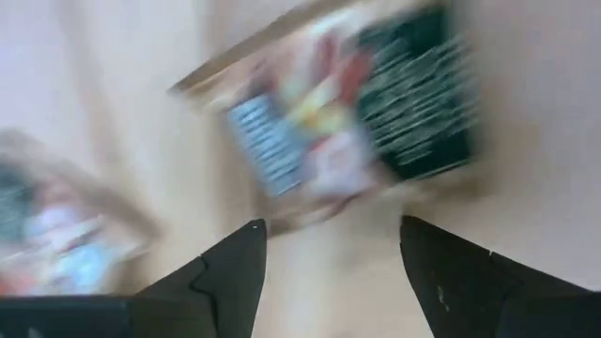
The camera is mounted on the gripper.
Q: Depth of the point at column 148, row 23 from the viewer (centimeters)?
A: Somewhere near 8.3 centimeters.
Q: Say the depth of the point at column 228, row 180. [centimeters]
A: I'd say 10.1 centimeters.
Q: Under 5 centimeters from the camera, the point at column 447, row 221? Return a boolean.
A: false
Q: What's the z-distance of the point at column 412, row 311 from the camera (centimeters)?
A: 11.1 centimeters.
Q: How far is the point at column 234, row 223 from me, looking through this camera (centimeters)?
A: I'd estimate 10.9 centimeters.
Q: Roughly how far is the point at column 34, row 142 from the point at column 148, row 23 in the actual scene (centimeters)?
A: Best guess: 7.1 centimeters.
